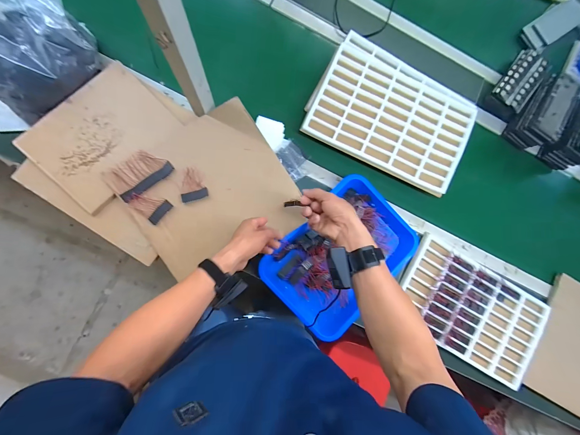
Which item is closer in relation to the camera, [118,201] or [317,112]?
[118,201]

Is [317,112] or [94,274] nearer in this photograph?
[317,112]

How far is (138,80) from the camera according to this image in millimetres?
589

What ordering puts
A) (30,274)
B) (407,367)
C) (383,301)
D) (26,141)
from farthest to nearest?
(30,274) → (26,141) → (383,301) → (407,367)

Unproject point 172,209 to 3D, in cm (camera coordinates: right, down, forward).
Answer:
(-27.0, -1.8, 58.2)

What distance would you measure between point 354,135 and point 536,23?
70.5 centimetres

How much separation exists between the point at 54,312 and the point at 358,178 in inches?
58.34

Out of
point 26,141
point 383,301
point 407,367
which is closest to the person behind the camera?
point 407,367

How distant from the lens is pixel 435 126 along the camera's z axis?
667 millimetres

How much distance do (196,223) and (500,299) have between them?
851 millimetres

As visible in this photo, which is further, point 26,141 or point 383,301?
point 26,141

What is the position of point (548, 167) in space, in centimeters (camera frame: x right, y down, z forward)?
(79.3, -15.4, 77.6)

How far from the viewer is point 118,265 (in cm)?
128.7

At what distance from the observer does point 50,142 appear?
0.554m

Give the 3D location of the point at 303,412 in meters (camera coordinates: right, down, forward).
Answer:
(0.012, 0.170, 0.220)

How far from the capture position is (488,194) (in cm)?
101.6

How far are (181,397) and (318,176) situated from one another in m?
0.573

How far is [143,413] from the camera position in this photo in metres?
0.186

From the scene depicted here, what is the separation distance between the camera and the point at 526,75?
71.0 centimetres

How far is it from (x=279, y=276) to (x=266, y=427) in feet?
1.474

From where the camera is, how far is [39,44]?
510 millimetres

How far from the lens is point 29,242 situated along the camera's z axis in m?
1.242

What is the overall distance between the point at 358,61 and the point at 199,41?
39.5 centimetres
